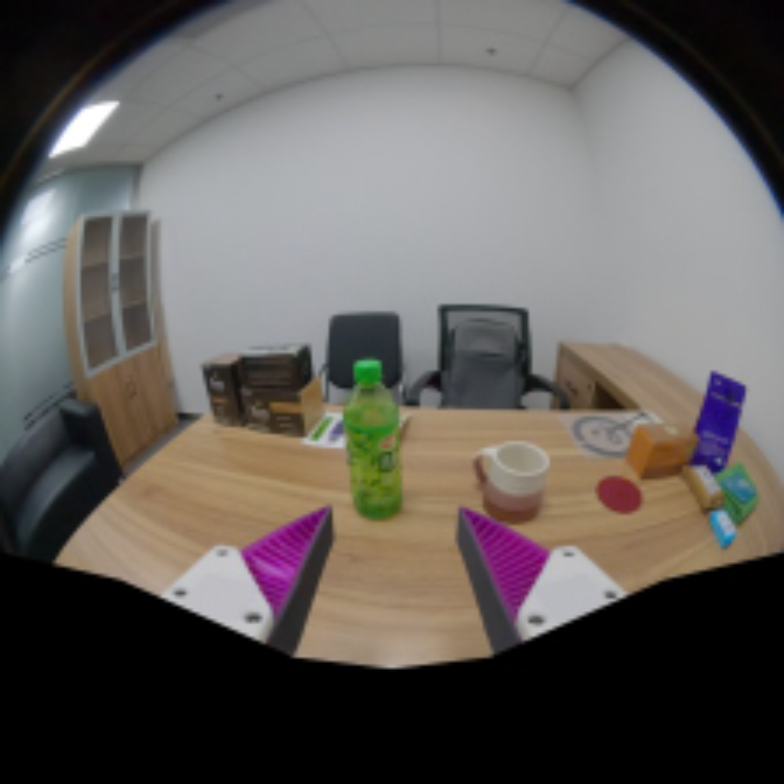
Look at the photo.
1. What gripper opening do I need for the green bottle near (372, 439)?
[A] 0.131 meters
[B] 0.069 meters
B
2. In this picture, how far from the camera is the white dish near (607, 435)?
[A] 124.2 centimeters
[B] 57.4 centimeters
B
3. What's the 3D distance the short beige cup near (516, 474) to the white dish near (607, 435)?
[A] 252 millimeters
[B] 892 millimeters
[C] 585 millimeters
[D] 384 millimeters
D
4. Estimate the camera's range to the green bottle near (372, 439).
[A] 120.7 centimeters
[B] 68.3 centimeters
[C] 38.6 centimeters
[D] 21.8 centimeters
C
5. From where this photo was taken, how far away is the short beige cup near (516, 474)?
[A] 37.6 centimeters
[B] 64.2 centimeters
A
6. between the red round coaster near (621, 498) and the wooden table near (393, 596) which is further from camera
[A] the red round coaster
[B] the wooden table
A
